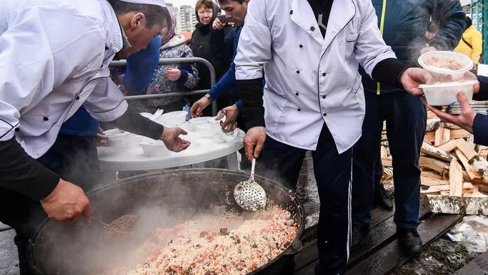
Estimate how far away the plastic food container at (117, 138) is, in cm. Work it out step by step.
Edge pixels: (105, 136), (134, 136)
Actual span: about 25.0 cm
Span in pixels = 134 - 105 = 29 px
Focal length: about 350 px
Depth = focal length * actual span / span in pixels = 350 * 25.0 / 29 = 301.7 cm
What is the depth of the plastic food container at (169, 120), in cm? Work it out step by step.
Edge pixels: (156, 119), (185, 118)
Actual span: about 28.7 cm
Span in pixels = sqrt((185 - 156)^2 + (119 - 118)^2) = 29 px
Depth = focal length * actual span / span in pixels = 350 * 28.7 / 29 = 346.4 cm
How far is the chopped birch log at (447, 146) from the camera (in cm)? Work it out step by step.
Edge pixels: (439, 149), (458, 139)
Actual span: about 33.0 cm
Span in pixels = sqrt((458 - 439)^2 + (149 - 139)^2) = 21 px
Depth = focal length * actual span / span in pixels = 350 * 33.0 / 21 = 550.0 cm
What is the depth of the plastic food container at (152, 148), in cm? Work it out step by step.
Edge pixels: (143, 153), (168, 150)
Actual span: about 19.9 cm
Span in pixels = sqrt((168 - 143)^2 + (153 - 150)^2) = 25 px
Depth = focal length * actual span / span in pixels = 350 * 19.9 / 25 = 278.6 cm
